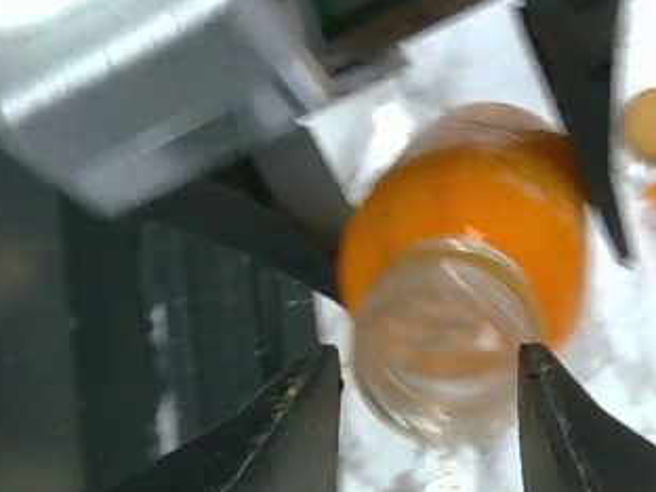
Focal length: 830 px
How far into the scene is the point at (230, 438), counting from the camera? The point at (230, 438) has a depth from the camera of 10.3 centimetres.
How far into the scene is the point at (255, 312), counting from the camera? The point at (255, 312) has a depth from the camera of 50.4 centimetres.
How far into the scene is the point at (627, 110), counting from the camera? The point at (627, 110) has a depth from the camera of 42.5 centimetres.
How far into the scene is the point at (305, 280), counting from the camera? The point at (305, 280) has a depth from the camera of 22.6 centimetres.
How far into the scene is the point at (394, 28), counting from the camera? The point at (394, 28) has a depth from the camera of 17.2 centimetres.
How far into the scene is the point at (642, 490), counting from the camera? The point at (642, 490) has a depth from the camera of 7.7 centimetres.
